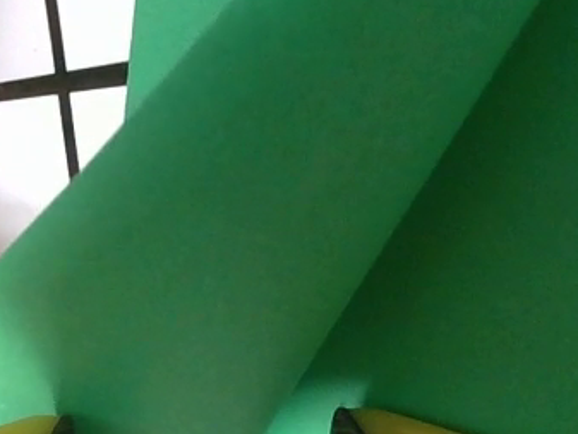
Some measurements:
The camera is separated from the spot at pixel [216, 67] by 7.0 cm.
The camera is separated from the spot at pixel [386, 124] by 7.0 cm.
The camera is separated from the spot at pixel [30, 163] by 13.7 cm.
The camera is separated from the spot at pixel [493, 347] by 8.2 cm.
The camera is separated from the spot at pixel [527, 11] by 6.6 cm.
The camera is separated from the spot at pixel [102, 431] by 8.7 cm.
The spot at pixel [124, 239] has a depth from the camera of 7.6 cm.
